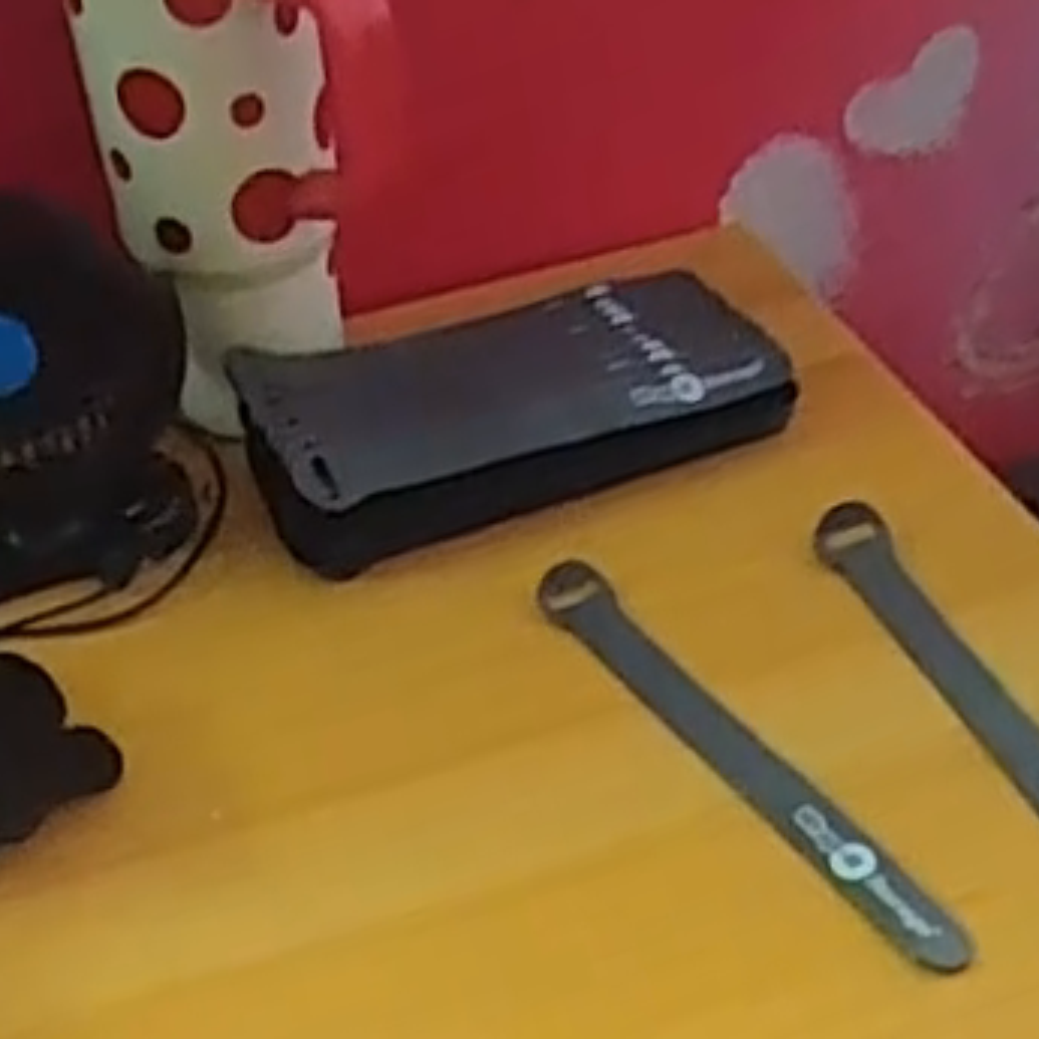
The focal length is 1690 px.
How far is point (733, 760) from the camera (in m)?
0.53
